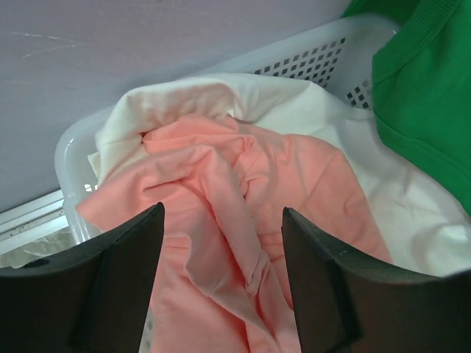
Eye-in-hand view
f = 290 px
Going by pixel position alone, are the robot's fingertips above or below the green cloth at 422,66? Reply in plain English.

In the 2D image, the robot's fingertips are below the green cloth at 422,66.

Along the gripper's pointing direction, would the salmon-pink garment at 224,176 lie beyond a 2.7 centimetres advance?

yes

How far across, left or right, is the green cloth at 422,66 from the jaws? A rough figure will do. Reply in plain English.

The left/right gap between the gripper fingers and the green cloth at 422,66 measures 0.13 metres to the right.

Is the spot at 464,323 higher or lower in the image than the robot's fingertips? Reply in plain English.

In the image, the spot at 464,323 appears lower than the robot's fingertips.

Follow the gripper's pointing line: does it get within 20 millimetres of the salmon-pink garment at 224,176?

no

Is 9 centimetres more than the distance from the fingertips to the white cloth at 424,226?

no

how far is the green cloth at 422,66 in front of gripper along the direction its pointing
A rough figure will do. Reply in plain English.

The fingertips would come level with the green cloth at 422,66 after a forward move of 0.10 metres.

